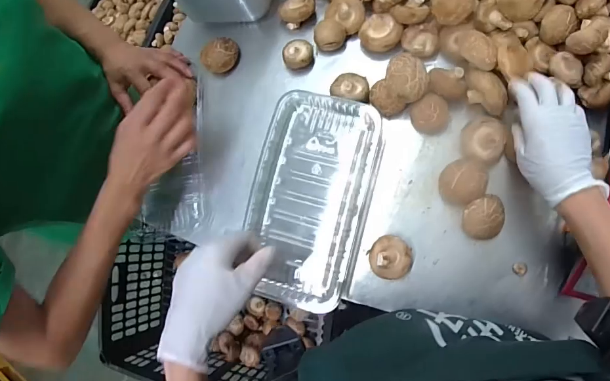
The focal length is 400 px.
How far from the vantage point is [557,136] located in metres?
0.321

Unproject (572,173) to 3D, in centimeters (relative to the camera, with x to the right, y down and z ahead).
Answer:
(24.0, -1.9, 30.7)

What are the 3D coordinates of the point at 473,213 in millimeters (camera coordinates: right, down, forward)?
(187, 26, 419)

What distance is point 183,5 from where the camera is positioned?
506 millimetres

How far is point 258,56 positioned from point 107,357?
0.706 m

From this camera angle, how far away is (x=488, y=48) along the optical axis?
1.289ft

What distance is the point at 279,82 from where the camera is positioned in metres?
0.527

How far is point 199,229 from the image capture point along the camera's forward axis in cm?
50.3

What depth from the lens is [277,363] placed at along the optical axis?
0.286 metres

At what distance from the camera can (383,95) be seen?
453 mm

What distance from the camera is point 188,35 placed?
21.37 inches

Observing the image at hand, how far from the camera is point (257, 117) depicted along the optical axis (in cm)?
52.6

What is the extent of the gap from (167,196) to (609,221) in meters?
0.533

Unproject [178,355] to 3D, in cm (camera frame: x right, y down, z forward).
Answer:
(-11.9, 13.3, 31.5)
